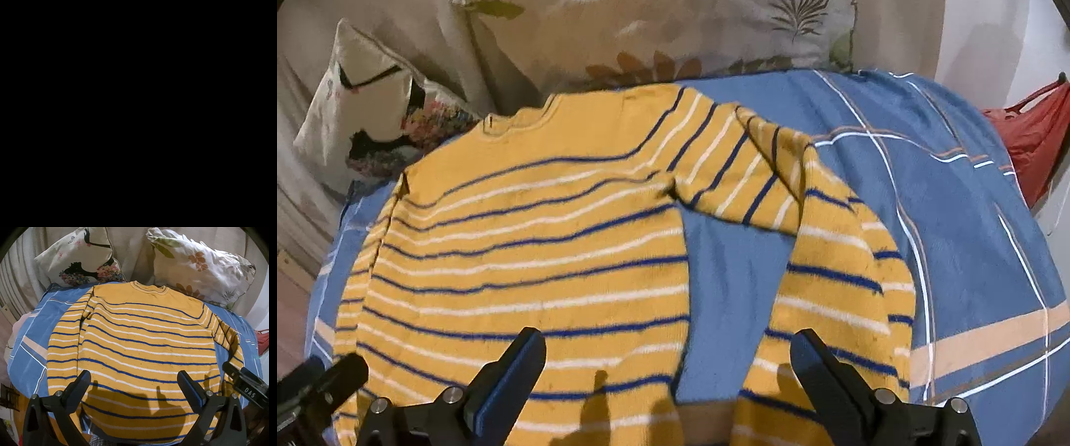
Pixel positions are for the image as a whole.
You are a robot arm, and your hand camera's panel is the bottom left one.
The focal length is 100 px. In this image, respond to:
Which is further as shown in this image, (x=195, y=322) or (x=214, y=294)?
(x=214, y=294)

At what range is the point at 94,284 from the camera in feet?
1.213

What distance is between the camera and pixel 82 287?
0.362m

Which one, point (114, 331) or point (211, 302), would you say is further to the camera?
point (211, 302)

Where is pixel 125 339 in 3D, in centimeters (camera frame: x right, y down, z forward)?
(-2.0, -0.4, 23.6)

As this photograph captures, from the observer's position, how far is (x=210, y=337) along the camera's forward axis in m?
0.240

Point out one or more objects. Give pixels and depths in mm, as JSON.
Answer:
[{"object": "yellow sweater", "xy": [134, 345], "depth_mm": 229}]

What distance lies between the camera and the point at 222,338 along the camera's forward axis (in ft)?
0.831

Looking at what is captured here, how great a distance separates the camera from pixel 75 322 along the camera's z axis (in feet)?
0.814

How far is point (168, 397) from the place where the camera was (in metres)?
0.167

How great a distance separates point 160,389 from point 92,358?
137 mm

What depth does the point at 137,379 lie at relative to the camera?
0.602ft

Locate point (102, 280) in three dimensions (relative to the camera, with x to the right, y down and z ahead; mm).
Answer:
(-133, -253, 372)

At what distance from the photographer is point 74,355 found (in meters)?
0.201

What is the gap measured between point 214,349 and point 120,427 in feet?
0.946

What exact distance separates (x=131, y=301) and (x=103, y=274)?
0.599ft

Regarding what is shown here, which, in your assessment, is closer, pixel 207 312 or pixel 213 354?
pixel 213 354

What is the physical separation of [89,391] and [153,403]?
0.110 meters
